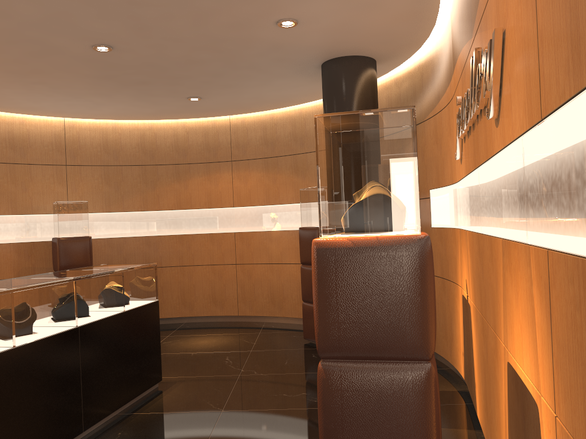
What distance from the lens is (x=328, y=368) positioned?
6.62 feet

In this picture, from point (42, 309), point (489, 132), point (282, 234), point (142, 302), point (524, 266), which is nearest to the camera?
point (524, 266)

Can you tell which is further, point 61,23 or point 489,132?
point 61,23

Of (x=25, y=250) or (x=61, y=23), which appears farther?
(x=25, y=250)

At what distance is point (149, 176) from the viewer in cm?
823

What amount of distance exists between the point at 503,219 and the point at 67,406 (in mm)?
3211

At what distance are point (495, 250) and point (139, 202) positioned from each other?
6.65 meters

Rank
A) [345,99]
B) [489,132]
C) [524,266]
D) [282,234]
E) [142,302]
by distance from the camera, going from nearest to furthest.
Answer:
[524,266] < [489,132] < [142,302] < [345,99] < [282,234]

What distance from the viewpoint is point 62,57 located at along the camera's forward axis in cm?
505

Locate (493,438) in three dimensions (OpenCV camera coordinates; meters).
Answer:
(1.16, 1.27, 2.95)

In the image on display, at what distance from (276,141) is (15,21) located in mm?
4264

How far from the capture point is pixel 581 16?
1.19 metres

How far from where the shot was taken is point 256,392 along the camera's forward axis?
470 cm

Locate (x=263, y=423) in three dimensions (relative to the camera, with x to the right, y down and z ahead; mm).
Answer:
(-231, 1602, 3985)

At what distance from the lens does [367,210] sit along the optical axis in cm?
201

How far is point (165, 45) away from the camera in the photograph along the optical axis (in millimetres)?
4846

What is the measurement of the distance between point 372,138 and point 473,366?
2.50 m

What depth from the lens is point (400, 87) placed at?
6009mm

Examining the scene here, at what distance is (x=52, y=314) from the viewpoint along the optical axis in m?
3.56

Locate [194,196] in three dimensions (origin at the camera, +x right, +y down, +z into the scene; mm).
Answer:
(-1599, -378, 8268)

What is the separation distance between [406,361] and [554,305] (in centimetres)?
63

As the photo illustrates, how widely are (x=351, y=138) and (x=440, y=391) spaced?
10.8ft

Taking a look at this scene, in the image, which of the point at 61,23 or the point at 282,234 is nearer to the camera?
the point at 61,23
